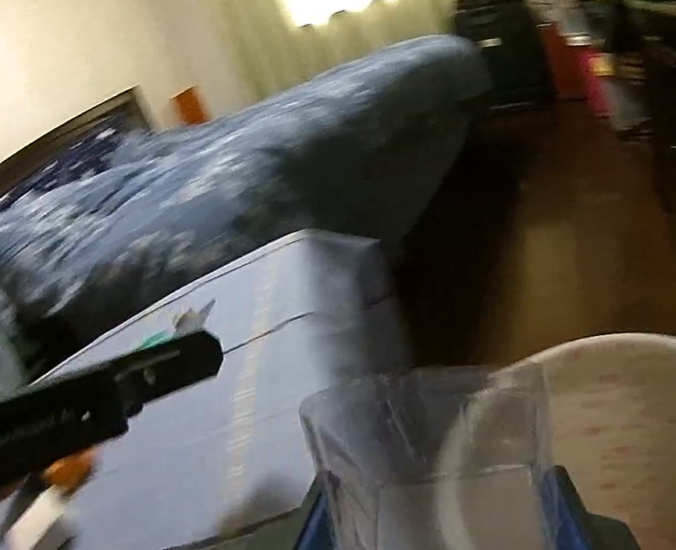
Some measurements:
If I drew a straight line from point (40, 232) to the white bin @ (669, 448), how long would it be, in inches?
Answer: Looks like 43.8 inches.
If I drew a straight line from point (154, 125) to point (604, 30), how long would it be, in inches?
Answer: Looks like 108.5 inches.
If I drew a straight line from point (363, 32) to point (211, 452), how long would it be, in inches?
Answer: Looks like 123.1 inches.
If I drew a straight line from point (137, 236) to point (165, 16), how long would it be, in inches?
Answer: Looks like 129.8 inches.
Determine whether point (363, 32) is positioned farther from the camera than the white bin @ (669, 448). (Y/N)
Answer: Y.
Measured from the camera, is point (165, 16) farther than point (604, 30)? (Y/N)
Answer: Y.
